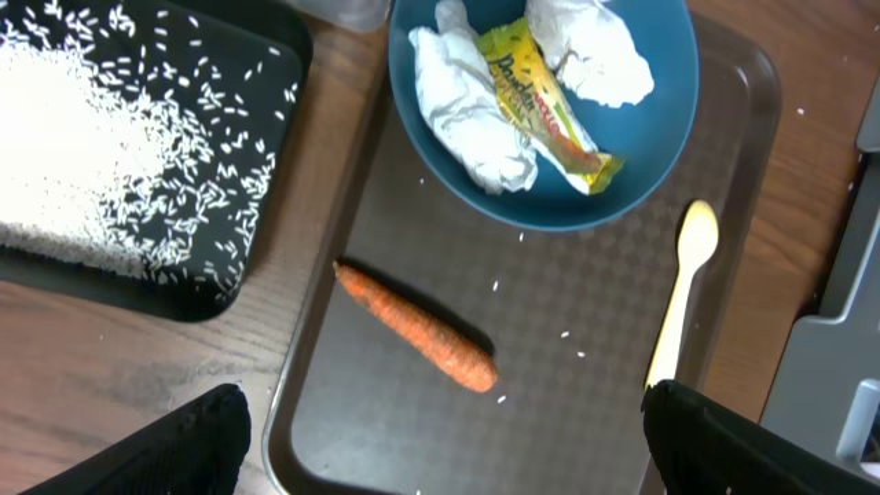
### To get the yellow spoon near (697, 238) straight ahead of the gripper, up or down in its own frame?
You'd move down.

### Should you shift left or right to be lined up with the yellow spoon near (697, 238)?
Right for the yellow spoon near (697, 238).

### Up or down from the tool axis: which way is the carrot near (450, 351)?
Move the gripper down.

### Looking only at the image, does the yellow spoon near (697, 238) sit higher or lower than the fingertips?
The yellow spoon near (697, 238) is higher in the image.

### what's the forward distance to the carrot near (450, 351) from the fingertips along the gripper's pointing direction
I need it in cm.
Approximately 15.9 cm.

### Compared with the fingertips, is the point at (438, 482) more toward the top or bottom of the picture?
The point at (438, 482) is nearer the bottom of the picture than the fingertips.

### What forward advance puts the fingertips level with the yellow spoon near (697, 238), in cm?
The yellow spoon near (697, 238): 24.0 cm.

